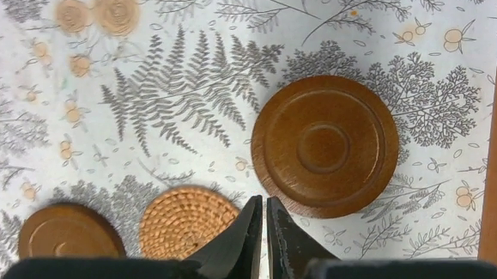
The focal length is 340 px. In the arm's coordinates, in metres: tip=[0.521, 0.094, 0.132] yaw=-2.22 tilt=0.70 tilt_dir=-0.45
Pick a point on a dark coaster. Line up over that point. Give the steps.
Dark coaster: pixel (324, 142)
Going straight down, the gripper lands at: (290, 157)
Offset right in the picture ≈ 0.026 m
Offset up in the picture ≈ 0.014 m
Picture right, in the arm's axes = (cos(yaw), sin(yaw)) = (cos(-2.22), sin(-2.22)) = (-0.605, -0.797)
Picture up, in the arm's axes = (-sin(yaw), cos(yaw)) = (0.797, -0.605)
Move = offset right × picture right + offset up × picture up = 0.026 × (-0.605, -0.797) + 0.014 × (0.797, -0.605) = (-0.005, -0.029) m
Target = tip + move = (0.521, 0.094) + (-0.005, -0.029) = (0.516, 0.065) m
Length of the move = √((-0.005)² + (-0.029)²) = 0.029 m
Lined up before moving (within 0.02 m)? 0.029 ≥ 0.02, so no
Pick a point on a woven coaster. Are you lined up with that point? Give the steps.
Woven coaster: pixel (187, 216)
Going straight down, the gripper lands at: (290, 157)
Offset right in the picture ≈ -0.089 m
Offset up in the picture ≈ -0.055 m
Picture right, in the arm's axes = (cos(yaw), sin(yaw)) = (cos(-2.22), sin(-2.22)) = (-0.605, -0.797)
Picture up, in the arm's axes = (-sin(yaw), cos(yaw)) = (0.797, -0.605)
Move = offset right × picture right + offset up × picture up = -0.089 × (-0.605, -0.797) + (-0.055) × (0.797, -0.605) = (0.010, 0.104) m
Target = tip + move = (0.521, 0.094) + (0.010, 0.104) = (0.531, 0.198) m
Length of the move = √(0.010² + 0.104²) = 0.104 m
Lined up (within 0.02 m)? 0.104 ≥ 0.02, so no
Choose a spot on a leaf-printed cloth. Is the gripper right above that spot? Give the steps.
Leaf-printed cloth: pixel (137, 63)
Going straight down, the gripper lands at: (290, 157)
Offset right in the picture ≈ -0.125 m
Offset up in the picture ≈ 0.074 m
Picture right, in the arm's axes = (cos(yaw), sin(yaw)) = (cos(-2.22), sin(-2.22)) = (-0.605, -0.797)
Picture up, in the arm's axes = (-sin(yaw), cos(yaw)) = (0.797, -0.605)
Move = offset right × picture right + offset up × picture up = -0.125 × (-0.605, -0.797) + 0.074 × (0.797, -0.605) = (0.135, 0.055) m
Target = tip + move = (0.521, 0.094) + (0.135, 0.055) = (0.656, 0.149) m
Length of the move = √(0.135² + 0.055²) = 0.146 m
Lined up (within 0.02 m)? 0.146 ≥ 0.02, so no
